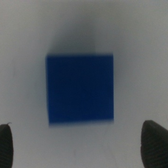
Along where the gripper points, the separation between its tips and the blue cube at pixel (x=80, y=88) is 1.9in.
